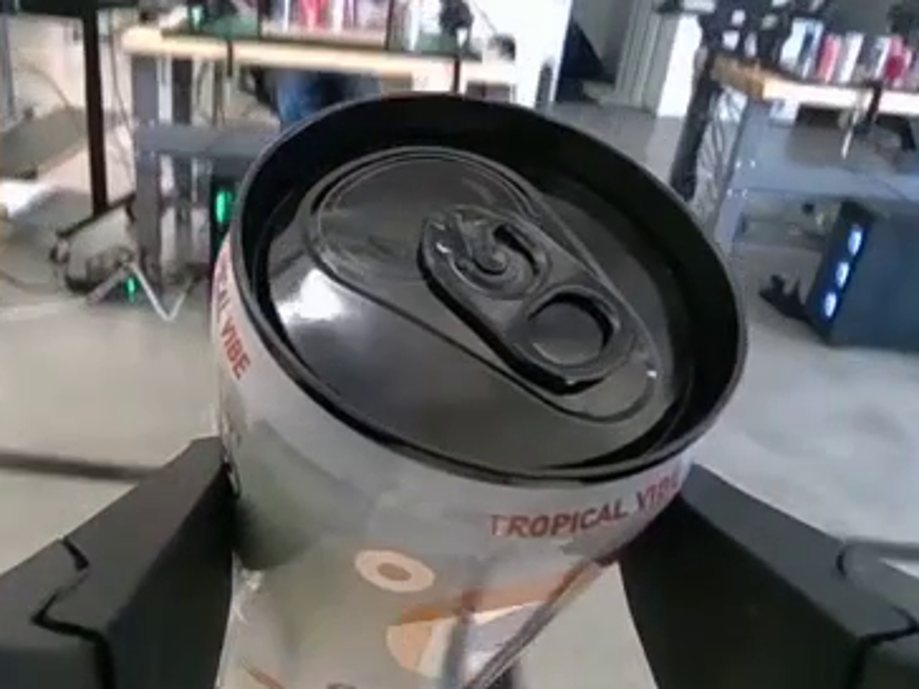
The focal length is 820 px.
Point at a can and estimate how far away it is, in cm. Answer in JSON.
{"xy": [460, 460], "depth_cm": 7.3}
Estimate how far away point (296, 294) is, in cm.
8.6
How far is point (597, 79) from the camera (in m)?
4.725
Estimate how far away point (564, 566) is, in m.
0.084
